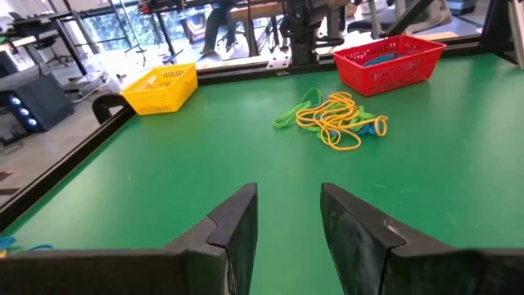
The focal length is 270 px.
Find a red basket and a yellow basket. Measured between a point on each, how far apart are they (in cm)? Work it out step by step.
Red basket: at (373, 79), depth ~ 42.2 cm
Yellow basket: at (157, 94), depth ~ 50.0 cm
Offset in the image plane ~ 37.7 cm
Depth offset = 50.0 - 42.2 = 7.8 cm
Distance = sqrt(offset in the image plane**2 + depth offset**2) = sqrt(37.7**2 + 7.8**2) = 38.5 cm
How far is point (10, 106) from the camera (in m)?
2.522
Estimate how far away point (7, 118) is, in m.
2.659
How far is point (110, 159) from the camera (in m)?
0.427
